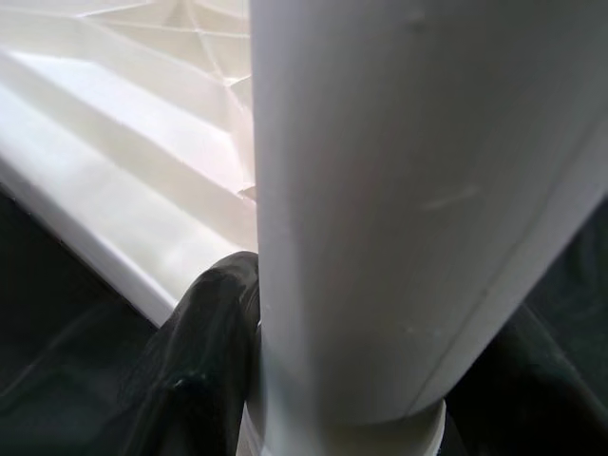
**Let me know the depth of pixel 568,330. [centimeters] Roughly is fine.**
16

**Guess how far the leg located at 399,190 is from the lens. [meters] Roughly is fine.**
0.05

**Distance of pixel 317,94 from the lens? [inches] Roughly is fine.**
2

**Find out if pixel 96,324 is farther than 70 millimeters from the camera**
yes

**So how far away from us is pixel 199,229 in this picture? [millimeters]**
189

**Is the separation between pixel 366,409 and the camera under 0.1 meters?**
yes

